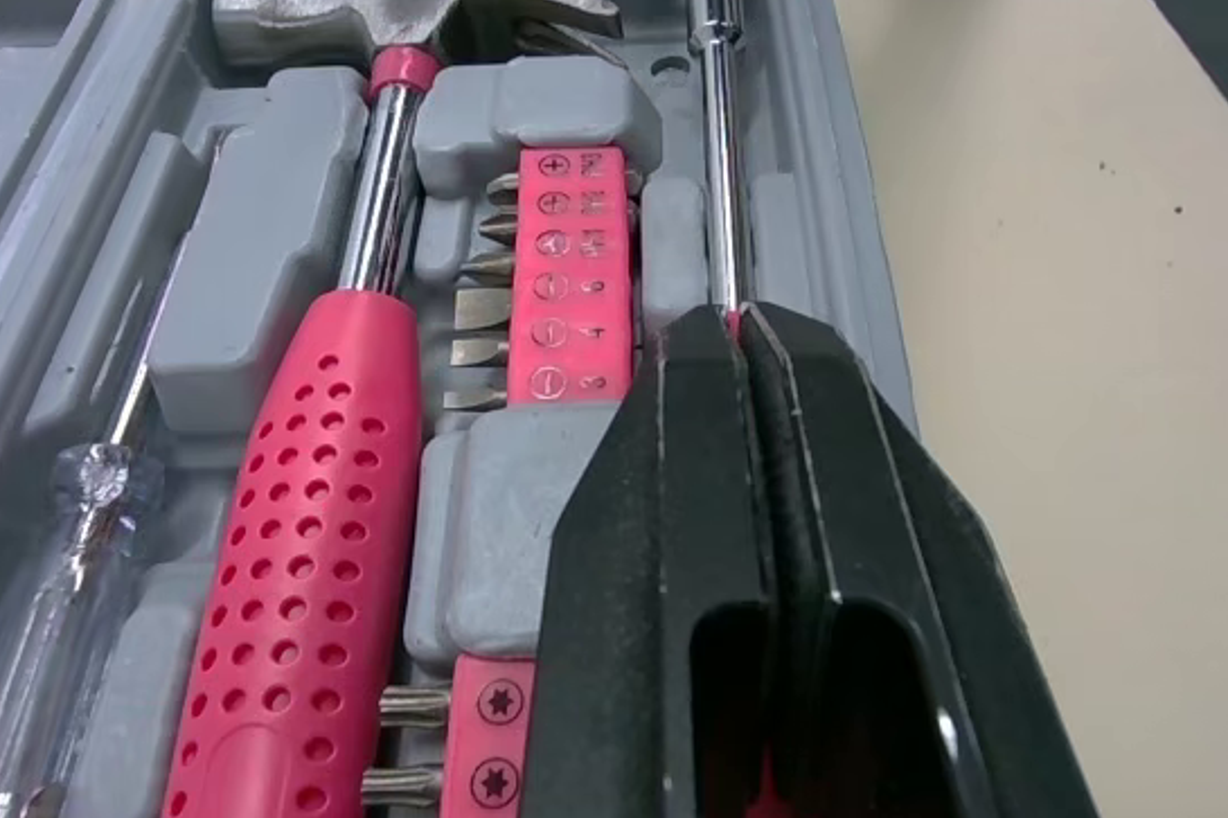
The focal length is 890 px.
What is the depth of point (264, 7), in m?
0.153
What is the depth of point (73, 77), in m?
0.148
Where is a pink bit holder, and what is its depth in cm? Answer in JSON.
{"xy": [546, 267], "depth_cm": 11.5}
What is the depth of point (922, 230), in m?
0.148
